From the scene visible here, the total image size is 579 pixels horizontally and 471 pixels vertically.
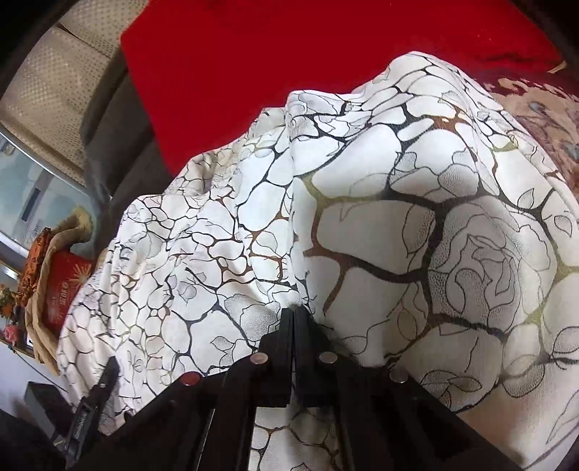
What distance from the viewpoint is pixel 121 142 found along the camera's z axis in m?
0.471

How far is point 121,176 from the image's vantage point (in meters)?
0.567

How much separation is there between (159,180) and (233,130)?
264 millimetres

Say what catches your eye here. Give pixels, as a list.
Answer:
- red box (63, 290)
- garment (398, 225)

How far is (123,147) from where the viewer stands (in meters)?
0.480

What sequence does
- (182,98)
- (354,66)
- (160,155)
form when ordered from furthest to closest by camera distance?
(160,155), (182,98), (354,66)

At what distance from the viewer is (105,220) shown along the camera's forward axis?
0.694 metres

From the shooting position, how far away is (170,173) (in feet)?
1.471

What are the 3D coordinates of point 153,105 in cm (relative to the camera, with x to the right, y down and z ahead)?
(-32.7, -34.6, 35.7)

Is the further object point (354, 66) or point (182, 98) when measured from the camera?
point (182, 98)

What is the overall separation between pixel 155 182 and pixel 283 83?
409mm

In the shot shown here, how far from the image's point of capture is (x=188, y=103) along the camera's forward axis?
343mm

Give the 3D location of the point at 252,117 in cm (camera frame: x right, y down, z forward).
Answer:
(-7.4, -24.5, 34.0)

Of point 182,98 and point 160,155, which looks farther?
point 160,155

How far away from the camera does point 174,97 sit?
0.338 m

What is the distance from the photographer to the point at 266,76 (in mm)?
294

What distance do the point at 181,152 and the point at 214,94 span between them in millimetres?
148

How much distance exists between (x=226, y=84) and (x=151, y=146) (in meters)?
0.297
